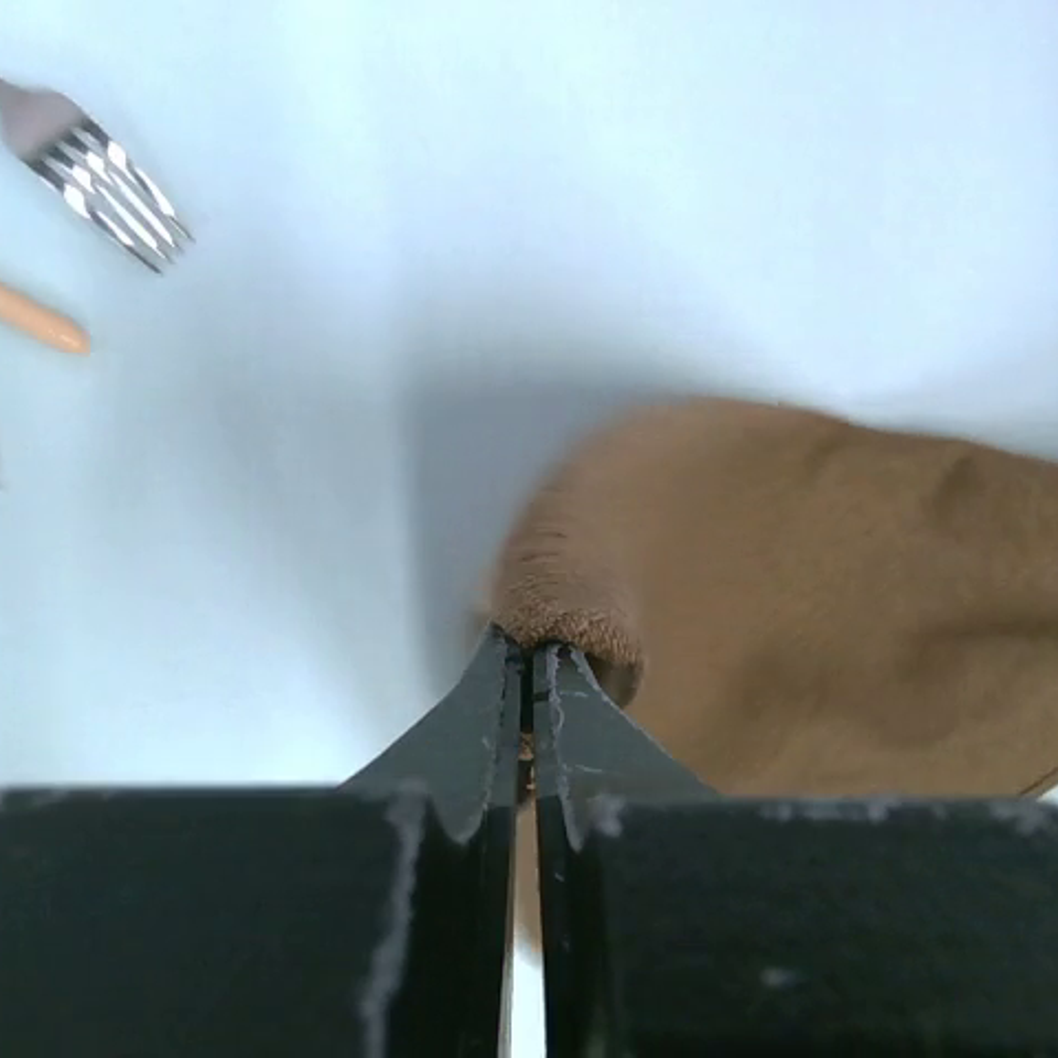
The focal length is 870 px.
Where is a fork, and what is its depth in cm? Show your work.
Location: (49, 131)
Opposite edges: (9, 148), (59, 95)
Size in the image = sqrt((59 - 9)^2 + (148 - 95)^2) = 73 px
Real size: about 2.6 cm
Distance = focal length * real size / size in the image = 870 * 2.6 / 73 = 31.0 cm
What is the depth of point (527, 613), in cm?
14.2
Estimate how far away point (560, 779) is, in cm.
8.1
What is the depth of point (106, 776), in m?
0.32
